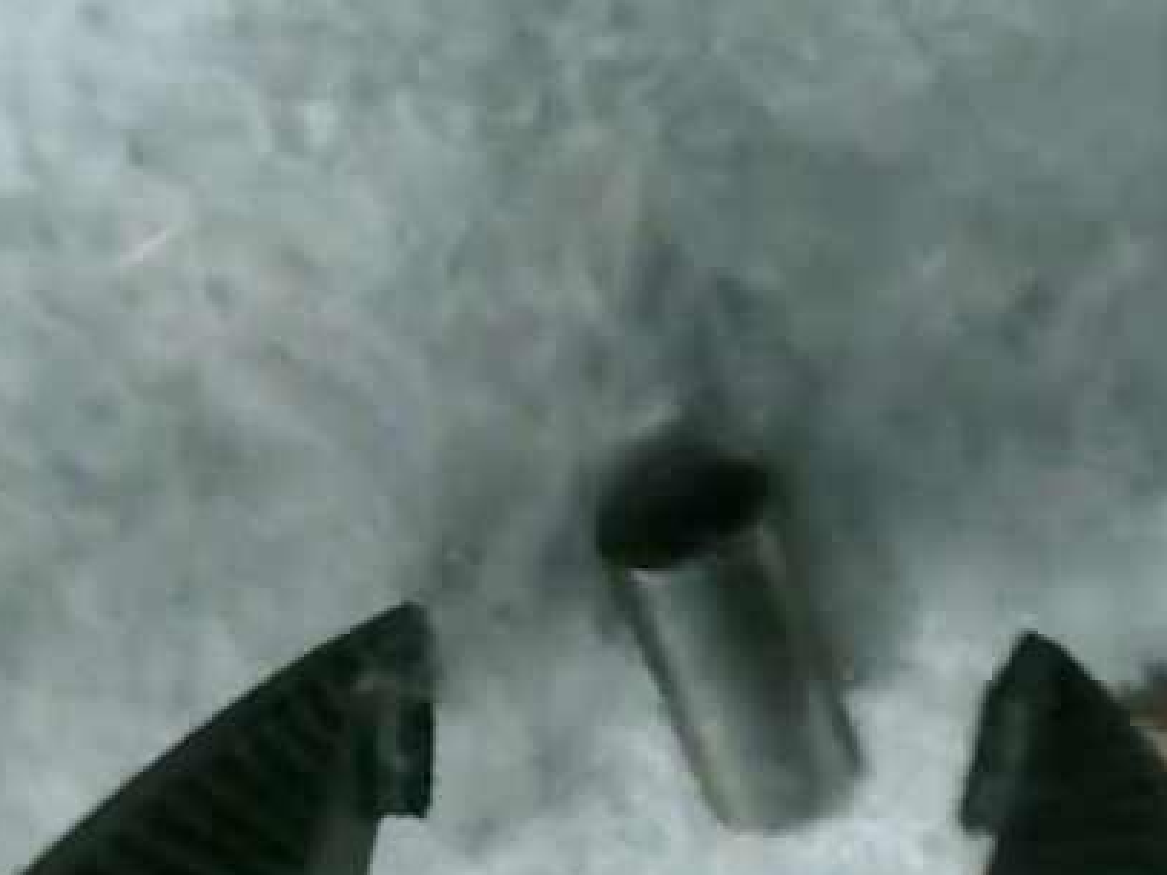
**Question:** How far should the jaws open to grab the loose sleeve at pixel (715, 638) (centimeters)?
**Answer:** 2.0

